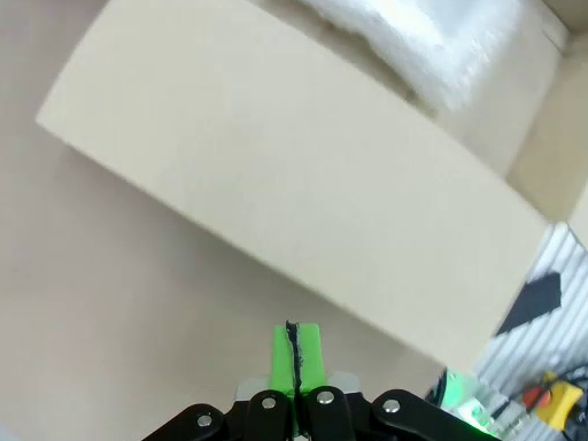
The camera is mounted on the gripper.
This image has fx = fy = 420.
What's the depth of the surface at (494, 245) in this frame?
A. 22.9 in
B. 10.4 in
B

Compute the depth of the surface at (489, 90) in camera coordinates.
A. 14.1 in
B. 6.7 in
A

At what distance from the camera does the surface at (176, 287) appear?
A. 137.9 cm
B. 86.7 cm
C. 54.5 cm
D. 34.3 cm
D

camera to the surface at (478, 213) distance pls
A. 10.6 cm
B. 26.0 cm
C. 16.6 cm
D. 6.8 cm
B

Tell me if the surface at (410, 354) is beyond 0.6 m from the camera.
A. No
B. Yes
A

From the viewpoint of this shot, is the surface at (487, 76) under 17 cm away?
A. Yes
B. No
B

